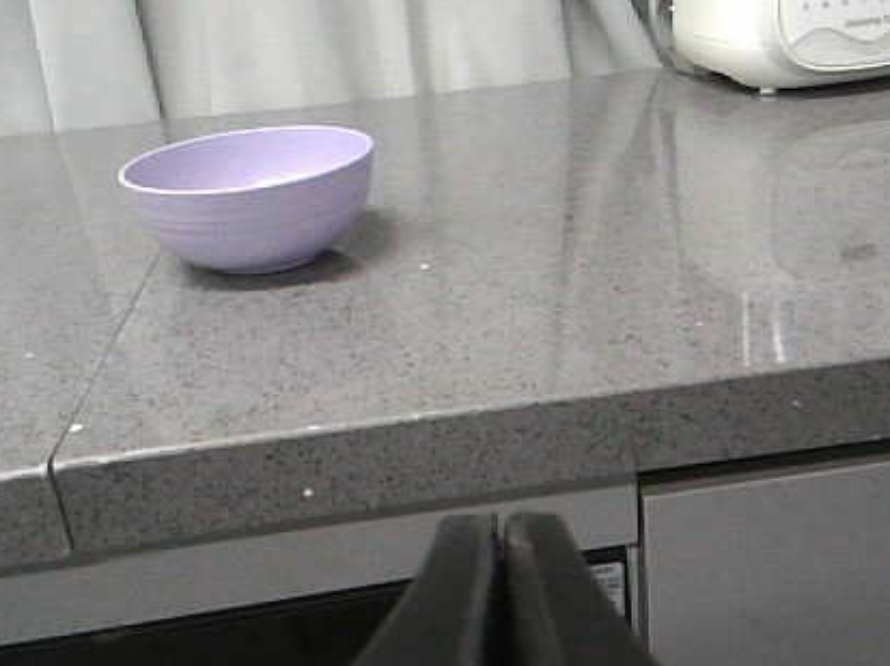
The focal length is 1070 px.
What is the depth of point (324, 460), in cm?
41.6
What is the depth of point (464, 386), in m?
0.43
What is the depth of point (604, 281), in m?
0.53
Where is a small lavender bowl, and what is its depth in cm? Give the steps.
Pixel: (257, 199)
Opposite edges: (138, 208), (366, 193)
Span in pixels = √((366 - 138)² + (208 - 193)²) = 228 px
Real span ≈ 11.4 cm
Distance = focal length × real span / span in pixels = 1070 × 11.4 / 228 = 53.5 cm
